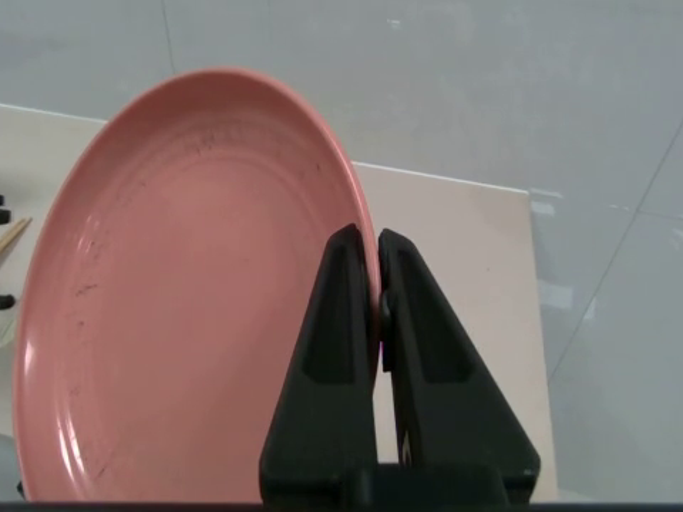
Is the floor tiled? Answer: Yes, it is.
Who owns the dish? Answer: Can't tell from the photo.
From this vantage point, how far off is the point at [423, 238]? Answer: Roughly 599 mm
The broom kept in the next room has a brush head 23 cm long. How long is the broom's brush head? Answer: 23 cm.
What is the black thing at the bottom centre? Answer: It is a gripper with two black fingers.
